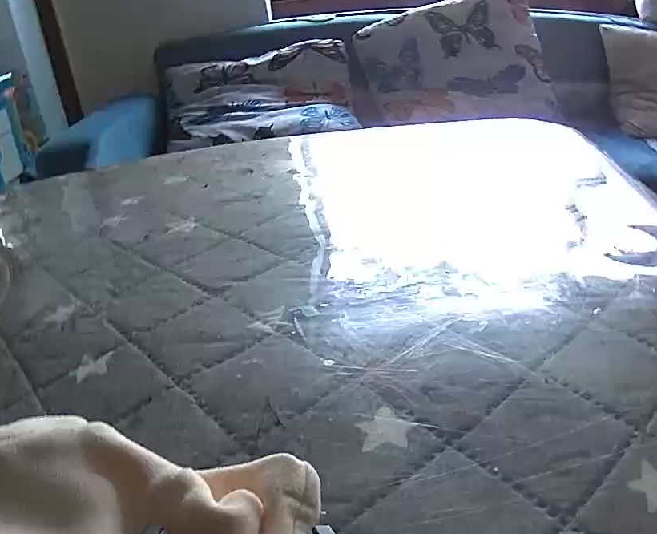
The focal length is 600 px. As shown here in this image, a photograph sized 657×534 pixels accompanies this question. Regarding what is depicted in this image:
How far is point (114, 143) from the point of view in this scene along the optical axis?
5.040 ft

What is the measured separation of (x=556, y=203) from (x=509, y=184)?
0.152ft

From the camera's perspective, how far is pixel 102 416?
230mm

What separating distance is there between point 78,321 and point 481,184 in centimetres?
29.2

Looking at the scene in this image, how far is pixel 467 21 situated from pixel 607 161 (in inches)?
60.61

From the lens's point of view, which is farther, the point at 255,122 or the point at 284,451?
the point at 255,122

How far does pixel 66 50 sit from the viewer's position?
7.493ft

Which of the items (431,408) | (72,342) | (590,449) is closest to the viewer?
(590,449)

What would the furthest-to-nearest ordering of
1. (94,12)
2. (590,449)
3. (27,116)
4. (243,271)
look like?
(27,116), (94,12), (243,271), (590,449)

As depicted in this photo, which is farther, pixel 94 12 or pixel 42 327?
pixel 94 12

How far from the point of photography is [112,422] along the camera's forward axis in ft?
0.740

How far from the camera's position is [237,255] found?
0.355 meters

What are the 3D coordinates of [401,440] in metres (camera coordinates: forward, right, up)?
(0.204, 0.027, -0.060)

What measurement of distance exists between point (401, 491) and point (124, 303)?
0.659 feet

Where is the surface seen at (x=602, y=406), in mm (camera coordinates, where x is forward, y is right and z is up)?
(209, 108, -48)

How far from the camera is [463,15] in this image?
181.0cm

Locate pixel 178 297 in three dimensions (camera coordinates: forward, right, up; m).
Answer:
(0.316, -0.081, -0.016)

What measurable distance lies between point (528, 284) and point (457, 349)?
7.2 cm

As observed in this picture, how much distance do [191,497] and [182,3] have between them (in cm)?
249.4

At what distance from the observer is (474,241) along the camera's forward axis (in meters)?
0.343

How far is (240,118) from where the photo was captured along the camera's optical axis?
1794mm

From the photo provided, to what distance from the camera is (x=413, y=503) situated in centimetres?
17.6
